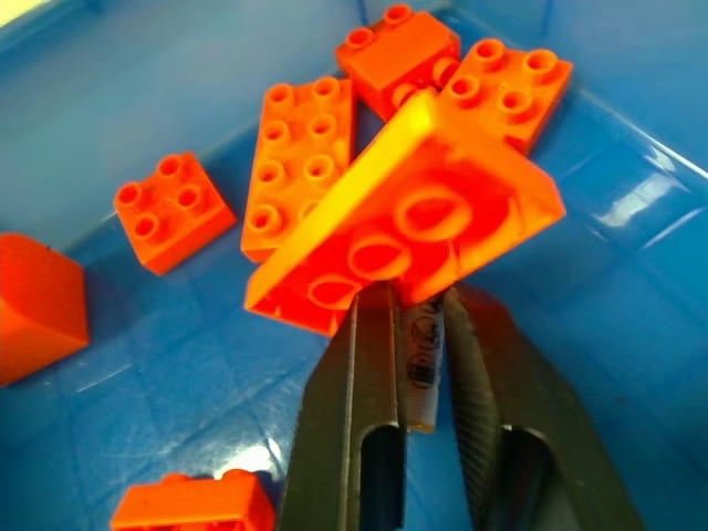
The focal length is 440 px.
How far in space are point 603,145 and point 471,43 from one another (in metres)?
0.06

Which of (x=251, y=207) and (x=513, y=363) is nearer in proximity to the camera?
(x=513, y=363)

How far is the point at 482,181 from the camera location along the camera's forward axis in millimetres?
71

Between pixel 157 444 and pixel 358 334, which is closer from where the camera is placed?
pixel 358 334

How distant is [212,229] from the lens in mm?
137

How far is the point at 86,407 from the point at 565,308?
0.440 feet

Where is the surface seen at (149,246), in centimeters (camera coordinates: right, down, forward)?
(-6.1, -0.6, 13.3)

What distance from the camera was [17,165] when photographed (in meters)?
0.13

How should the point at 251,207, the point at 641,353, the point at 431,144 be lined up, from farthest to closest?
the point at 251,207 → the point at 641,353 → the point at 431,144

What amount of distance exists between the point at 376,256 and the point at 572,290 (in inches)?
2.28

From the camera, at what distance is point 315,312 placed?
0.330 feet

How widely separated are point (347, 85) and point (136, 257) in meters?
0.09

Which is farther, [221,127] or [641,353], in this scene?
[221,127]

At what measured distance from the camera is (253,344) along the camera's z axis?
0.12 meters

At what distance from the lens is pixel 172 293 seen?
0.442 feet

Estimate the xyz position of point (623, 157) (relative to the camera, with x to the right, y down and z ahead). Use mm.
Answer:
(77, -30, 122)

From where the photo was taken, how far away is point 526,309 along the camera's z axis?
10.9 centimetres

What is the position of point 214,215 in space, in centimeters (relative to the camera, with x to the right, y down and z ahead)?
(-4.1, -1.5, 13.3)

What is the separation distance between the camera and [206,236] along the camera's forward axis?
13.7 cm

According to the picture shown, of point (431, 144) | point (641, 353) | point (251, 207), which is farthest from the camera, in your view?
point (251, 207)

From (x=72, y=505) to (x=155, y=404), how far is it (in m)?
0.03

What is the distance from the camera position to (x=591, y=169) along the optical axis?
4.81 inches

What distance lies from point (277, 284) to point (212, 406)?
4.8cm
